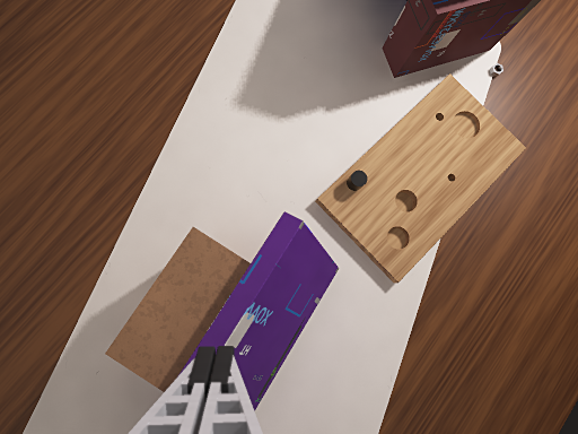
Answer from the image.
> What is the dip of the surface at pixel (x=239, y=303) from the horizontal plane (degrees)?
~28°
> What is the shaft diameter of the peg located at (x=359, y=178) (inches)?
~0.5 in
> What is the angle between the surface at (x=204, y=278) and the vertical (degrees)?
~90°
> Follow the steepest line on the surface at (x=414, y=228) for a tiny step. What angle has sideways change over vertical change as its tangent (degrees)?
~89°
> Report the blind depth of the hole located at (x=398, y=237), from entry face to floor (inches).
~0.3 in
